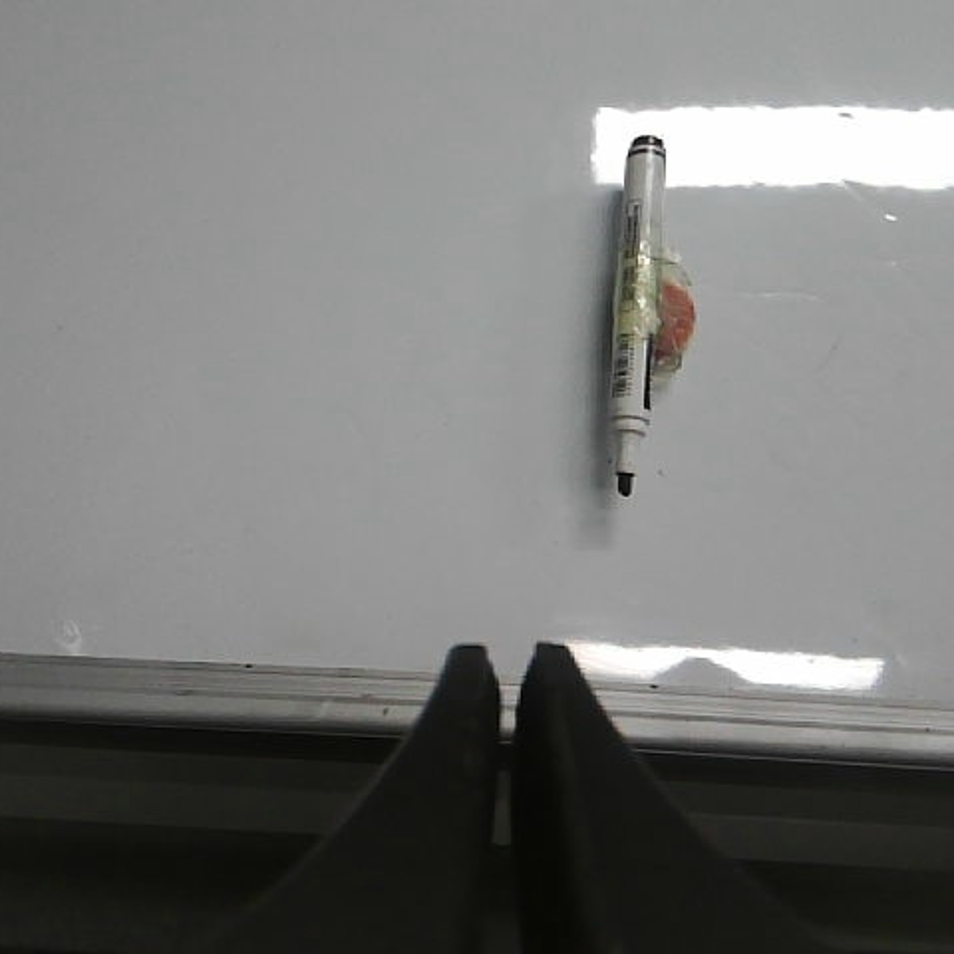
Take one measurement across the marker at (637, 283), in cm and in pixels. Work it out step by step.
True size ≈ 13.4 cm
Endpoints: (629, 496), (644, 136)
Size in pixels = √((644 − 629)² + (496 − 136)²) = 360 px
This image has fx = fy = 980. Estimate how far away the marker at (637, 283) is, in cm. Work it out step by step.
Depth = focal length × true size / size in pixels = 980 × 13.4 / 360 = 36.5 cm
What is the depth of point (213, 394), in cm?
35.3
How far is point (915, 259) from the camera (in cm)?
37.5
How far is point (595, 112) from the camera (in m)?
0.390
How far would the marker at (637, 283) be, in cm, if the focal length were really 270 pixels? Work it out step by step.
Depth = focal length × true size / size in pixels = 270 × 13.4 / 360 = 10.1 cm
